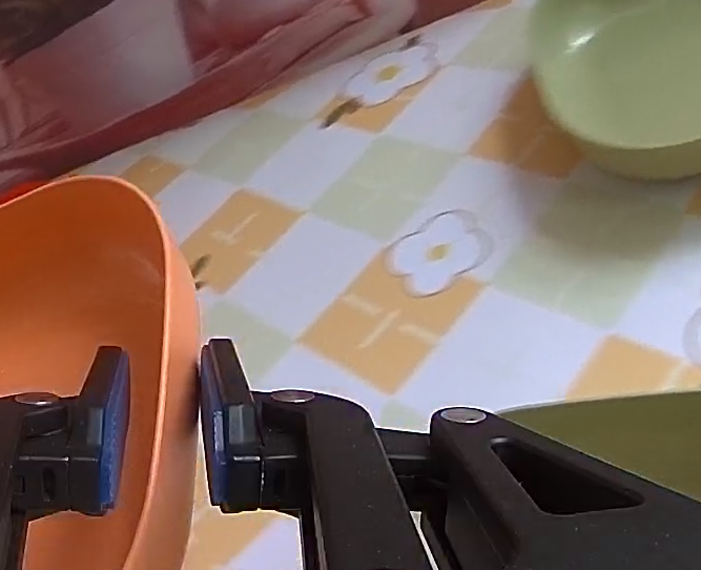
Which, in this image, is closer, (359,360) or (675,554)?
(675,554)

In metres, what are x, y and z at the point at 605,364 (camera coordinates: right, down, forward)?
(0.087, 0.028, 0.255)

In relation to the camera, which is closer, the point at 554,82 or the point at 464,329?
the point at 464,329

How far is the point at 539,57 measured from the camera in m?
0.326

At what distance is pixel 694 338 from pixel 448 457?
7.25 inches

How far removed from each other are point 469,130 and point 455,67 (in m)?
0.056

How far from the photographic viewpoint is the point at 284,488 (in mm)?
100

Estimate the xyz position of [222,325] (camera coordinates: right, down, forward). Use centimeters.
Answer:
(-5.7, 1.8, 35.2)

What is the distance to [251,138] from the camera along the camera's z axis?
0.447 meters

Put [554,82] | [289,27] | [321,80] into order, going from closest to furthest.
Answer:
[554,82] → [321,80] → [289,27]

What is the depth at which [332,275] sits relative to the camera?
0.342 metres

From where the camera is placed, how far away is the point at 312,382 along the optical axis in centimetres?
30.7

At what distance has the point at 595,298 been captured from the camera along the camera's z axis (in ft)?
0.898

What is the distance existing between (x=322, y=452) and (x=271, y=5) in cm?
50.8

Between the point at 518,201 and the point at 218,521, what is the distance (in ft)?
0.563

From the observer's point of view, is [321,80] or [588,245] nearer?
[588,245]

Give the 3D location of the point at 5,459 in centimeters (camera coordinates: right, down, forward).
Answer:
(-3.7, 2.0, 8.0)

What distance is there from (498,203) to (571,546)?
26.4 cm

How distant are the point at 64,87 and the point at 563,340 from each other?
444 millimetres

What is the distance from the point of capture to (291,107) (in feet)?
1.478

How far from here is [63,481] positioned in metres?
0.091

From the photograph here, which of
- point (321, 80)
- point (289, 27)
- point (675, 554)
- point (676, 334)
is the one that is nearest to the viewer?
point (675, 554)

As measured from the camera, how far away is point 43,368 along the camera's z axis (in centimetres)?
18.8
